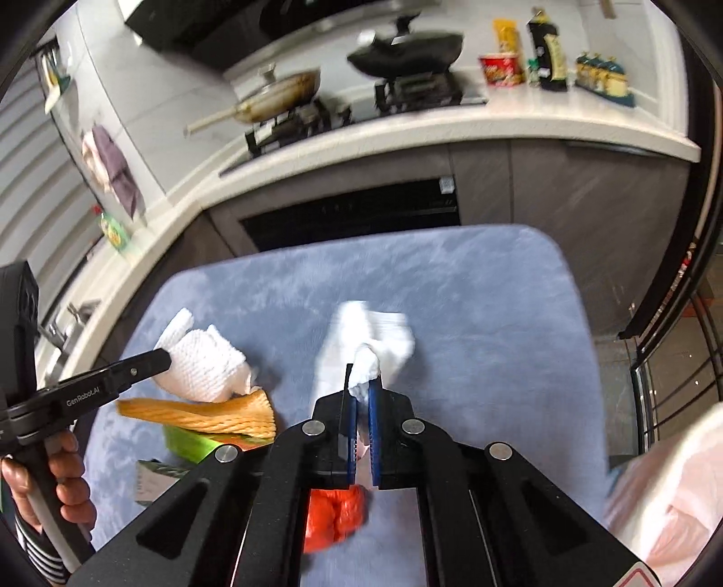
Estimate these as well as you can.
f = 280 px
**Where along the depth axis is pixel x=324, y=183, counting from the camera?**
57.7 cm

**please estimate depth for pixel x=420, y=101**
52.0 cm

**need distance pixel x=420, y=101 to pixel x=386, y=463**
69.7 cm

